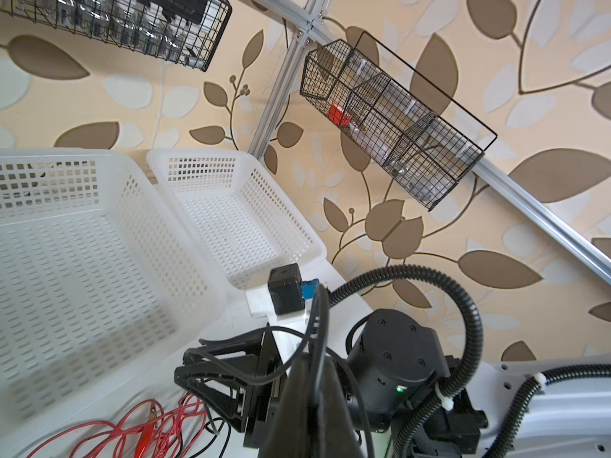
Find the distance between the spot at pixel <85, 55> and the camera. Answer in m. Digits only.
0.39
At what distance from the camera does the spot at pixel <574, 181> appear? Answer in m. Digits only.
0.44
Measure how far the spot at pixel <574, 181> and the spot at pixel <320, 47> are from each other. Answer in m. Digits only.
0.57
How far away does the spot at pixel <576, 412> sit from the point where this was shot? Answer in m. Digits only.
0.21
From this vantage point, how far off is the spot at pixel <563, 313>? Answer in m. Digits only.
0.51
